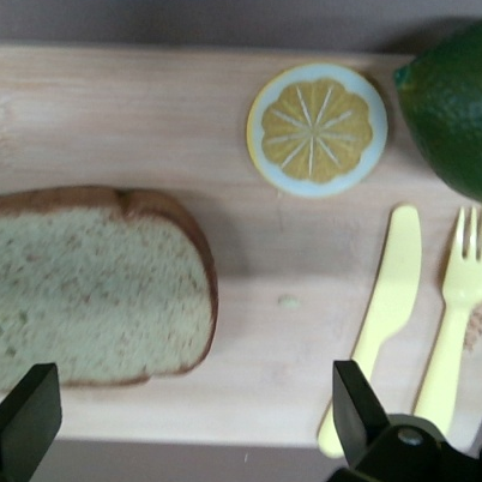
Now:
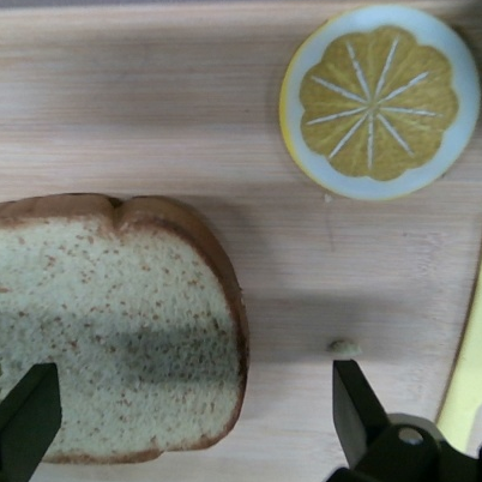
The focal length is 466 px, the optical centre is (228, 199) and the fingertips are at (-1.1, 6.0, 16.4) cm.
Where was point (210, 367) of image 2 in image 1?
[189, 315]
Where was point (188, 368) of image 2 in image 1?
[173, 316]
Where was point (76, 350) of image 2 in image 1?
[88, 303]
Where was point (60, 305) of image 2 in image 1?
[77, 270]
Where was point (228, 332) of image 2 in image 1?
[203, 290]
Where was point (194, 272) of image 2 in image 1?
[181, 247]
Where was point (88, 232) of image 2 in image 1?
[102, 217]
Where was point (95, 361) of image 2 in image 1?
[102, 311]
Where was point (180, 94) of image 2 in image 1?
[173, 116]
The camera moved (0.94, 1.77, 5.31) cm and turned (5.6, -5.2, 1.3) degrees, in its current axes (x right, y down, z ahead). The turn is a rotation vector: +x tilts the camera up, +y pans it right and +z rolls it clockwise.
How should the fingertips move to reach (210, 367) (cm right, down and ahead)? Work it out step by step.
Match in image 1: (189, 315)
Lens distortion: small
Corrected for the turn = (189, 315) rotated by (-5.6, 5.2, -1.3) degrees = (234, 365)
Shift in x = 234 − 210 = 24 px
Pixels from centre = 234 − 228 = 6 px
Depth = (focal length × move right − pixels from centre × move ahead) / shift = (466 × 0.94 − 6 × 5.31) / 24 = (438.04 − 31.86) / 24 = 406.18 / 24 = 16.9 cm
Right of the camera = (x − centre x) × depth / focal length = (210 − 228) × 16.9 / 466 = -0.7 cm
Down from the camera = (y − centre y) × depth / focal length = (367 − 199) × 16.9 / 466 = 6.1 cm
Offset = (right, down, depth) − fingertips = (-0.7, 6.1, 16.9) − (-1.1, 6.0, 16.4) = (0.4, 0.1, 0.5) cm
Would the fingertips close on that exact spot? yes
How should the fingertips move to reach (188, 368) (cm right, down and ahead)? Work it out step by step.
Match in image 1: (173, 316)
Lens distortion: small
Corrected for the turn = (173, 316) rotated by (-5.6, 5.2, -1.3) degrees = (218, 366)
Shift in x = 218 − 188 = 30 px
Pixels from centre = 218 − 228 = -10 px
Depth = (focal length × move right − pixels from centre × move ahead) / shift = (466 × 0.94 − (-10) × 5.31) / 30 = (438.04 − (-53.1)) / 30 = 491.14 / 30 = 16.4 cm
Right of the camera = (x − centre x) × depth / focal length = (188 − 228) × 16.4 / 466 = -1.4 cm
Down from the camera = (y − centre y) × depth / focal length = (368 − 199) × 16.4 / 466 = 5.9 cm
Offset = (right, down, depth) − fingertips = (-1.4, 5.9, 16.4) − (-1.1, 6.0, 16.4) = (-0.3, -0.1, 0.0) cm
Would the fingertips close on that exact spot? yes
